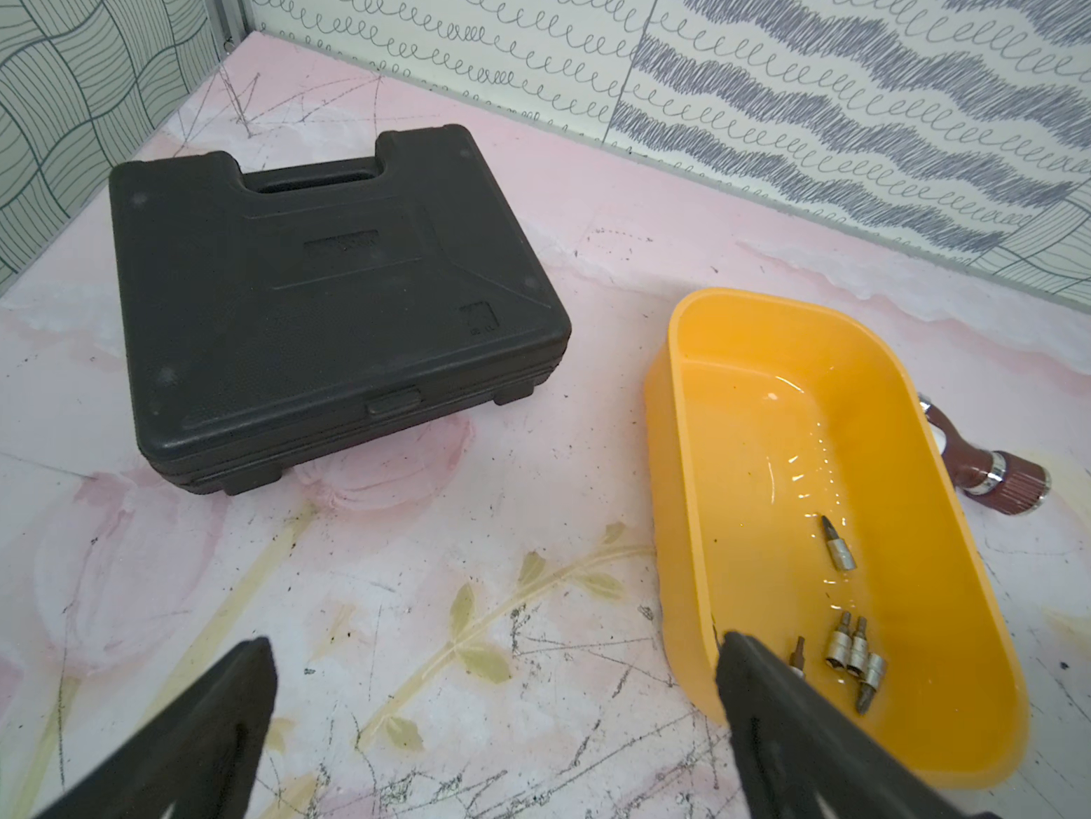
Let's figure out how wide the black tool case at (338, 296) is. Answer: Roughly 22.3 centimetres.
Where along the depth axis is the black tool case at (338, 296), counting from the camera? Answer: Somewhere near 25.7 centimetres.
